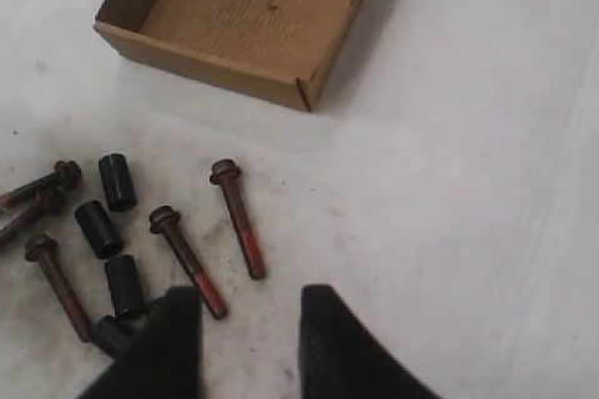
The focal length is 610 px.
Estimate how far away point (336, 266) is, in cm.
34.2
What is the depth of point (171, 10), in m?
0.45
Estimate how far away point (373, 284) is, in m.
0.33
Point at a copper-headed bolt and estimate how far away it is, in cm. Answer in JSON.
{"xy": [49, 202], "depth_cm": 39.2}
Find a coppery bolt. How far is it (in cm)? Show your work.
Pixel: (164, 218)
Endpoints: (158, 209), (212, 316)
Size in pixels = √((212 - 158)² + (316 - 209)²) = 120 px
Real size ≈ 7.0 cm
Distance = focal length · real size / size in pixels = 610 · 7.0 / 120 = 35.6 cm
